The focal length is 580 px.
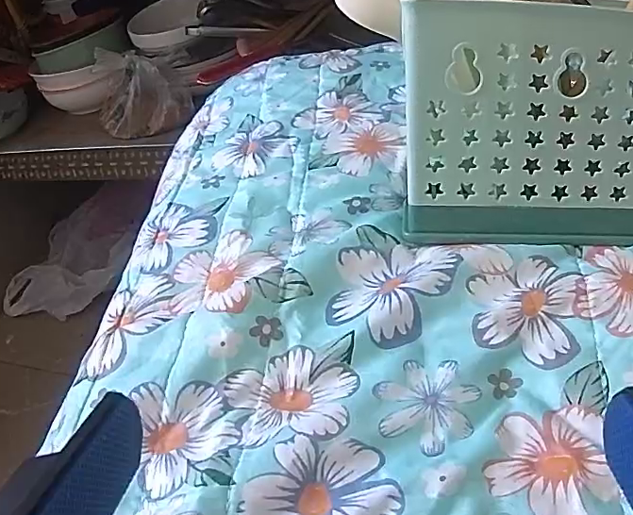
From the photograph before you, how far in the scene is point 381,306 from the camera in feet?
1.000

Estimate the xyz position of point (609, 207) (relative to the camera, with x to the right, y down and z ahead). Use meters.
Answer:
(0.175, -0.029, 0.315)

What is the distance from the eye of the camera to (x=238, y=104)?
19.53 inches

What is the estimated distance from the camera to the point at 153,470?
0.258 m

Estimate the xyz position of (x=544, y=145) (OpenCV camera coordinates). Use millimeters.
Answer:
(126, -62, 300)

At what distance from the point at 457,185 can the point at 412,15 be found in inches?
3.95

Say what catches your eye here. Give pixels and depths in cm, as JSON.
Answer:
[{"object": "mint caddy", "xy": [550, 139], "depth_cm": 29.7}, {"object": "floral-quilted worktop", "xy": [371, 393], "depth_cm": 27.1}]

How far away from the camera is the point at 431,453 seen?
244mm

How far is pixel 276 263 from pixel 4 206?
3.028 feet

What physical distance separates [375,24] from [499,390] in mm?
215

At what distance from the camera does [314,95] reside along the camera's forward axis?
0.474 m

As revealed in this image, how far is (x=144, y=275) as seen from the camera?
355 mm

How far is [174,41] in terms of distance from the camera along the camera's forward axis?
732 mm

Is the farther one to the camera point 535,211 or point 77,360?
point 77,360

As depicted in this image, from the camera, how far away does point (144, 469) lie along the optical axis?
26.0 centimetres

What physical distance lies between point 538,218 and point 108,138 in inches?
24.66

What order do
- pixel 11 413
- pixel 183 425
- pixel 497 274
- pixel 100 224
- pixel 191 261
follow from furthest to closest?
pixel 100 224 > pixel 11 413 > pixel 191 261 > pixel 497 274 > pixel 183 425

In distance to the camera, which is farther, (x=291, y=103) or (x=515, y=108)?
(x=291, y=103)
